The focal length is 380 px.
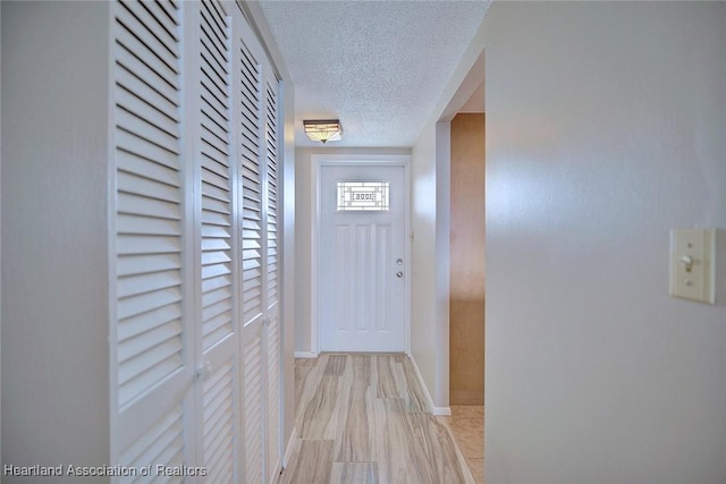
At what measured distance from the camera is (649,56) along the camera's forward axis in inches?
26.7

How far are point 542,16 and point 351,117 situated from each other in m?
2.04

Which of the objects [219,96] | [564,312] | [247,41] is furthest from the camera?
[247,41]

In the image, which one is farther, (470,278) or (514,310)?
(470,278)

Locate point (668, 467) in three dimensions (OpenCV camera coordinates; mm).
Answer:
(520, 384, 649)

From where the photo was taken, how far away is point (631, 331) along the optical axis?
73 centimetres

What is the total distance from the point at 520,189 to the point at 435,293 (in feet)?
5.38

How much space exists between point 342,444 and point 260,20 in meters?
2.33

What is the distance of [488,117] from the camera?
62.7 inches

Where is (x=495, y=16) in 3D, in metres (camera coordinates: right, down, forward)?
(0.52, -0.88, 1.50)

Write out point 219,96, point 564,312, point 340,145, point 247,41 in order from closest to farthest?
point 564,312
point 219,96
point 247,41
point 340,145

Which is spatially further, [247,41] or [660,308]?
[247,41]

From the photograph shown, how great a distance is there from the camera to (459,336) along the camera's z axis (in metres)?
2.96

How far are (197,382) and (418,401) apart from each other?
7.77 ft

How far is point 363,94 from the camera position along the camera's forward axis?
2.52 m

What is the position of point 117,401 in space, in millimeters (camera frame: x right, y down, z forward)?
(-437, 285, 679)

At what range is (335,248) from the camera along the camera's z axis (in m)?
4.17

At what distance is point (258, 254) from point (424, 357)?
6.79 ft

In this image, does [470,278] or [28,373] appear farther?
[470,278]

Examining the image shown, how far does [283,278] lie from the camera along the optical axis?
212cm

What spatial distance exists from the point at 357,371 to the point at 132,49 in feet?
11.1

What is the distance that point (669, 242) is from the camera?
2.08ft

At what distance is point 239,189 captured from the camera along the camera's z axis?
1361 millimetres
